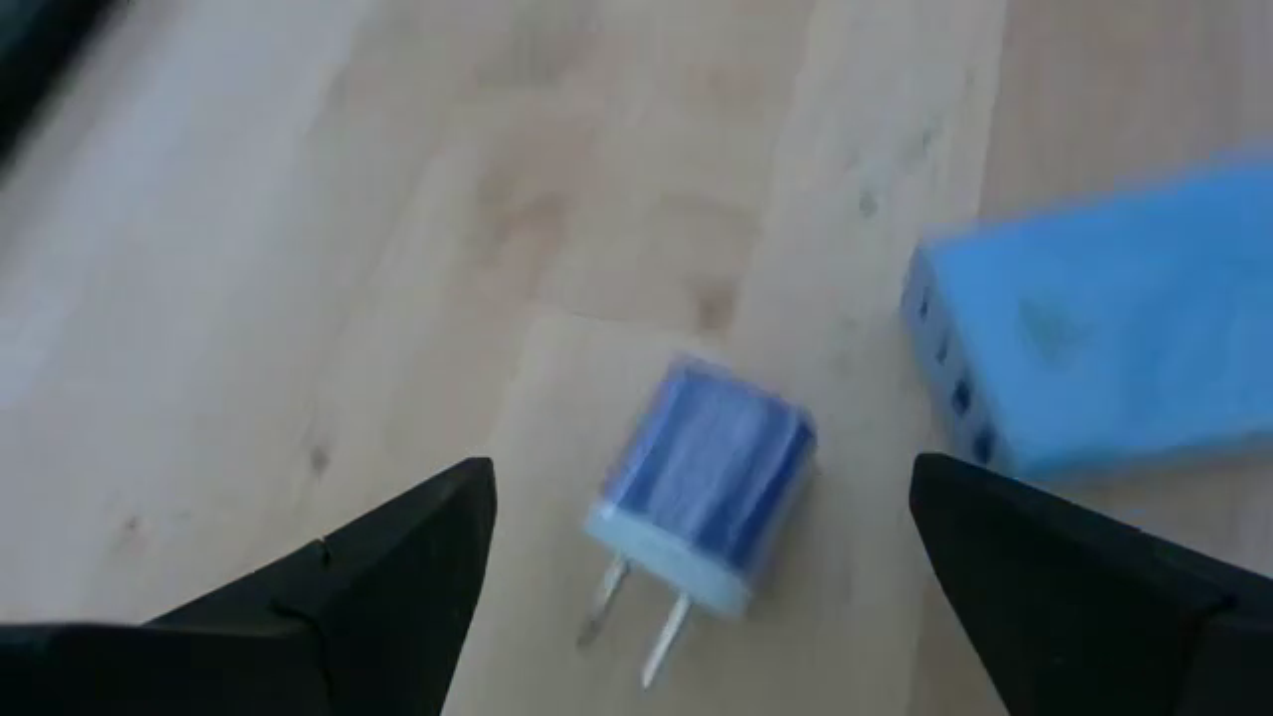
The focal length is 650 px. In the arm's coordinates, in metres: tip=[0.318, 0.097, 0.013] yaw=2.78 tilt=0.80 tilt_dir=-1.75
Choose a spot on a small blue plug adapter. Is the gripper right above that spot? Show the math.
Small blue plug adapter: pixel (701, 478)
Going straight down, the gripper lands at: (701, 477)
Error right in the picture ≈ -0.001 m
Error up in the picture ≈ -0.001 m
Picture right, in the arm's axes = (cos(yaw), sin(yaw)) = (cos(2.78), sin(2.78)) = (-0.935, 0.354)
Picture up, in the arm's axes = (-sin(yaw), cos(yaw)) = (-0.354, -0.935)
Move = error right × picture right + error up × picture up = -0.001 × (-0.935, 0.354) + (-0.001) × (-0.354, -0.935) = (0.001, 0.001) m
Goal = tip + move = (0.318, 0.097) + (0.001, 0.001) = (0.319, 0.098) m
Length of the move = √(0.001² + 0.001²) = 0.001 m
Lined up (within 0.02 m)? 0.001 < 0.02, so yes
